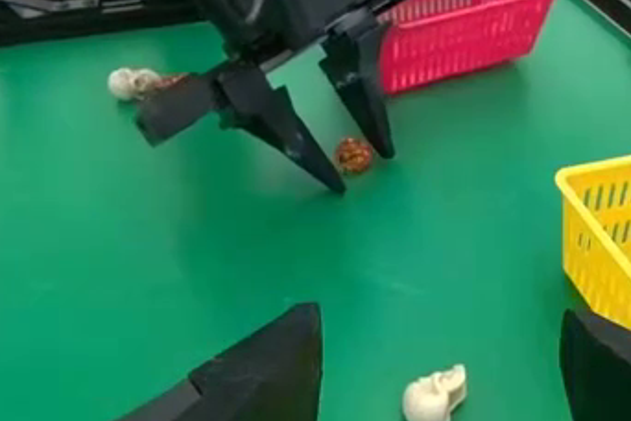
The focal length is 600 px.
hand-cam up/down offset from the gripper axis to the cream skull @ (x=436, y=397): Down: 9 centimeters.
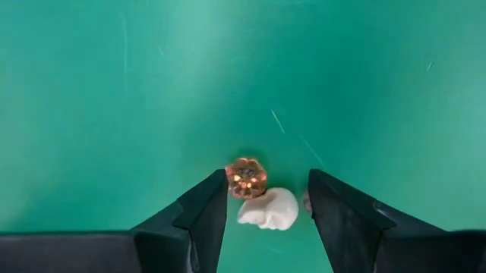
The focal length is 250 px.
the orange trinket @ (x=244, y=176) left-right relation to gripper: Left.
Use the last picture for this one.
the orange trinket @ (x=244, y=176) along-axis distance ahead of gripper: 2 centimeters.
